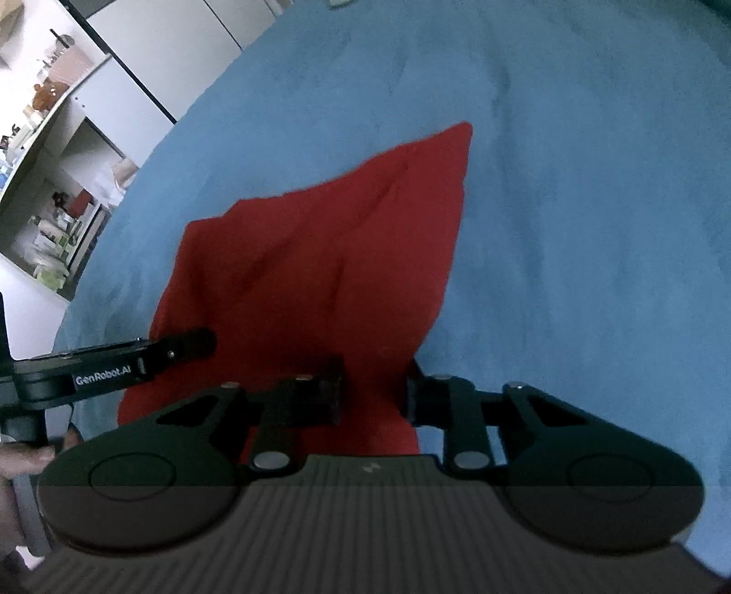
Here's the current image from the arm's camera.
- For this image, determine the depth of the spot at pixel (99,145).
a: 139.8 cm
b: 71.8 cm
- b: 71.8 cm
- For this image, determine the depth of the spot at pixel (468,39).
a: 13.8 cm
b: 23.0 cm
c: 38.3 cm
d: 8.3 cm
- c: 38.3 cm
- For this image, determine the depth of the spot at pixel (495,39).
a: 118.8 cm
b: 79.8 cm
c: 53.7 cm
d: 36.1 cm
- d: 36.1 cm
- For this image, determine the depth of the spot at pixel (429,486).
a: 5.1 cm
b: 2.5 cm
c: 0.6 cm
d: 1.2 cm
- a: 5.1 cm
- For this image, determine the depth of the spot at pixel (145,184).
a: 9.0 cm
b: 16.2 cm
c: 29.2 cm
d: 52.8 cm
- d: 52.8 cm
